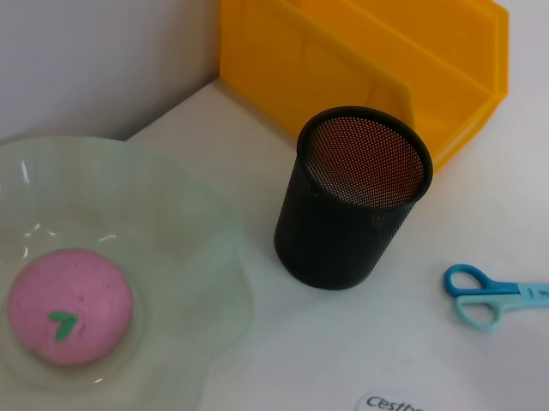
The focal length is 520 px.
<question>how long is the pen holder at [352, 210] actually, not in the image
In centimeters, please.</question>
<answer>approximately 12.7 cm</answer>
<question>Seen from the camera, which is farther off, the pen holder at [352, 210] or the plate at [181, 223]?</question>
<answer>the plate</answer>
<question>The pen holder at [352, 210]: how wide in centimeters?</question>
<answer>approximately 7.9 cm</answer>
<question>The plate at [181, 223] from the pen holder at [352, 210], distance in centimeters?</question>
<answer>approximately 12.2 cm</answer>
<question>Distance of the bin at [343, 60] from the lens in centimeters?</question>
<answer>approximately 35.3 cm</answer>
